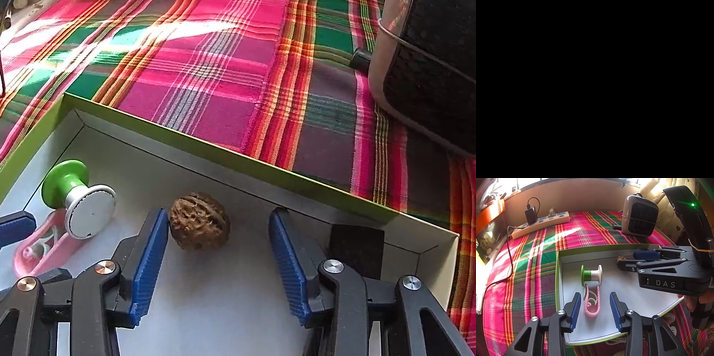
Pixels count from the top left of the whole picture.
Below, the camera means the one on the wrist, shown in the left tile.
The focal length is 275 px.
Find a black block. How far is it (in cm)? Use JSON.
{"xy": [356, 243], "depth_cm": 10.3}
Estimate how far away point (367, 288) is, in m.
0.07
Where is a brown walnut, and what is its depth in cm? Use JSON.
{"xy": [200, 221], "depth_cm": 11.9}
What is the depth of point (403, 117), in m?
0.15
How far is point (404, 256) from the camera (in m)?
0.11
